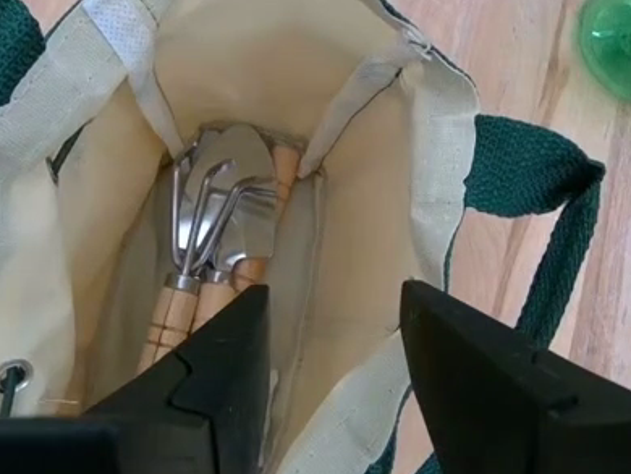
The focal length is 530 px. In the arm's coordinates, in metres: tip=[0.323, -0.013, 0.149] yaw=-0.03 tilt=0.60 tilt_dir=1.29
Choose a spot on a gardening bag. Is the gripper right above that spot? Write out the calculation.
Gardening bag: pixel (4, 285)
Where the gripper would land: (253, 317)
Gap right in the image ≈ -0.076 m
Gap up in the image ≈ 0.006 m
Image right, in the arm's axes = (cos(yaw), sin(yaw)) = (cos(-0.03), sin(-0.03)) = (1.000, -0.030)
Image up, in the arm's axes = (-sin(yaw), cos(yaw)) = (0.030, 1.000)
Move = gap right × image right + gap up × image up = -0.076 × (1.000, -0.030) + 0.006 × (0.030, 1.000) = (-0.076, 0.008) m
Target = tip + move = (0.323, -0.013) + (-0.076, 0.008) = (0.247, -0.005) m
Length of the move = √((-0.076)² + 0.008²) = 0.076 m
Lined up (within 0.02 m)? 0.076 ≥ 0.02, so no
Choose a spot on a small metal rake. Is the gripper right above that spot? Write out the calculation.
Small metal rake: pixel (193, 220)
Where the gripper would land: (253, 317)
Gap right in the image ≈ -0.030 m
Gap up in the image ≈ 0.042 m
Image right, in the arm's axes = (cos(yaw), sin(yaw)) = (cos(-0.03), sin(-0.03)) = (1.000, -0.030)
Image up, in the arm's axes = (-sin(yaw), cos(yaw)) = (0.030, 1.000)
Move = gap right × image right + gap up × image up = -0.030 × (1.000, -0.030) + 0.042 × (0.030, 1.000) = (-0.029, 0.043) m
Target = tip + move = (0.323, -0.013) + (-0.029, 0.043) = (0.294, 0.030) m
Length of the move = √((-0.029)² + 0.043²) = 0.052 m
Lined up (within 0.02 m)? 0.052 ≥ 0.02, so no
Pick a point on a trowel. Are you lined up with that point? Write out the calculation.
Trowel: pixel (233, 149)
Where the gripper would land: (253, 317)
Gap right in the image ≈ -0.012 m
Gap up in the image ≈ 0.078 m
Image right, in the arm's axes = (cos(yaw), sin(yaw)) = (cos(-0.03), sin(-0.03)) = (1.000, -0.030)
Image up, in the arm's axes = (-sin(yaw), cos(yaw)) = (0.030, 1.000)
Move = gap right × image right + gap up × image up = -0.012 × (1.000, -0.030) + 0.078 × (0.030, 1.000) = (-0.010, 0.078) m
Target = tip + move = (0.323, -0.013) + (-0.010, 0.078) = (0.313, 0.065) m
Length of the move = √((-0.010)² + 0.078²) = 0.079 m
Lined up (within 0.02 m)? 0.079 ≥ 0.02, so no
